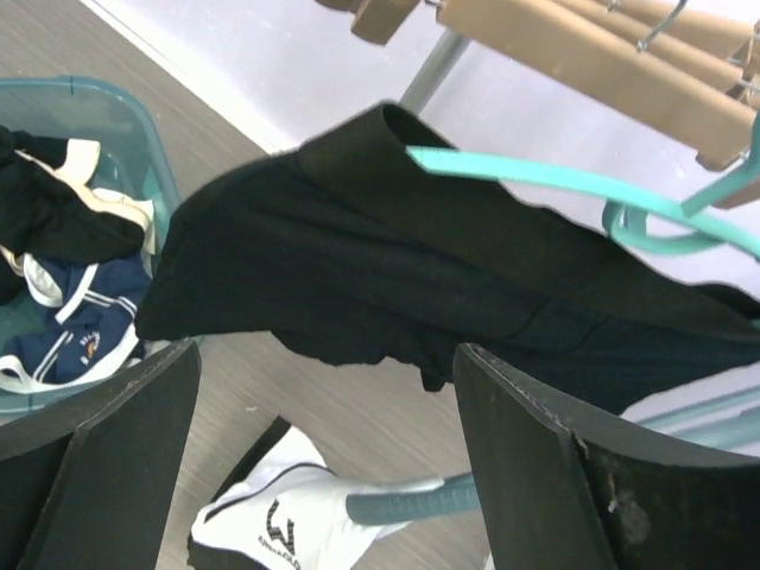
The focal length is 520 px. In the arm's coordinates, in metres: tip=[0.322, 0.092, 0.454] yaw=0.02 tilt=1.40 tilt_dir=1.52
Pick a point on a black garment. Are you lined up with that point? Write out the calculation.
Black garment: at (379, 260)
Where the gripper would land if lowered vertically: (159, 513)
Offset right in the image ≈ 0.045 m
Offset up in the image ≈ 0.071 m
Image right, in the arm's axes = (cos(yaw), sin(yaw)) = (cos(0.02), sin(0.02)) = (1.000, 0.020)
Image up, in the arm's axes = (-sin(yaw), cos(yaw)) = (-0.020, 1.000)
Move = offset right · image right + offset up · image up = 0.045 · (1.000, 0.020) + 0.071 · (-0.020, 1.000) = (0.044, 0.072) m
New position = tip + move = (0.322, 0.092) + (0.044, 0.072) = (0.366, 0.164) m
Distance to move = √(0.044² + 0.072²) = 0.084 m
Lined up (within 0.02 m)? 0.084 ≥ 0.02, so no
